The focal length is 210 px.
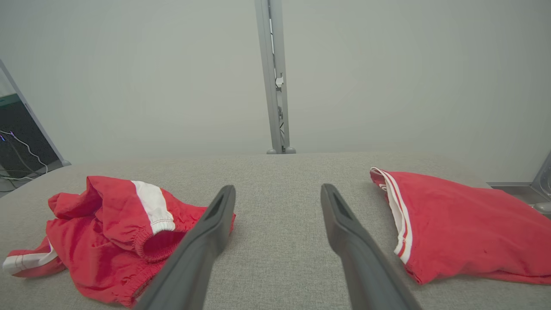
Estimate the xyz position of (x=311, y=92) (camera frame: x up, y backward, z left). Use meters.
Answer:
(0.260, -0.692, -0.119)

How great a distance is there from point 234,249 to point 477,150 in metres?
0.90

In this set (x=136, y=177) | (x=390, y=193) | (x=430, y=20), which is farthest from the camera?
(x=430, y=20)

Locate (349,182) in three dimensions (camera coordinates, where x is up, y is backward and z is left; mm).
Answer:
(-17, -368, -130)

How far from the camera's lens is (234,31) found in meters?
0.62

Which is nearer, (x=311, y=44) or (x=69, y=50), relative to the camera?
(x=311, y=44)

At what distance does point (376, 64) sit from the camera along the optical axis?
2.042 ft

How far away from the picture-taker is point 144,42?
656 millimetres

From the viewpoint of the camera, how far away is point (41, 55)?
699 millimetres

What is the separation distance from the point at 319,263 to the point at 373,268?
19.2 cm

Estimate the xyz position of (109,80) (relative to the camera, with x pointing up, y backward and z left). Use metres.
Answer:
(0.323, -0.732, 0.578)

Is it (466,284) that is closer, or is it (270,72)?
(466,284)

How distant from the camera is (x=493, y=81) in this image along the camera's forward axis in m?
0.60

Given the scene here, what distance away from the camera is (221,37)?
62.8 centimetres

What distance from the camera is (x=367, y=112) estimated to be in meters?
0.70

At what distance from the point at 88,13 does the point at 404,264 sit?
1.00m

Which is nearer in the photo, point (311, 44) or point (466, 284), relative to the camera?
point (466, 284)

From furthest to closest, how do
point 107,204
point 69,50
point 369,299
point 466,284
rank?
point 69,50, point 107,204, point 466,284, point 369,299

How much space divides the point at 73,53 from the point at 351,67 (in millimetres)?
918

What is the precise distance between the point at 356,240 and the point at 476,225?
266mm

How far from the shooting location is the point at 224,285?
23.0 cm

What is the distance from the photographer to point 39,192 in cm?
45.0

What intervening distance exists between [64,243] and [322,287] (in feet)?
1.02
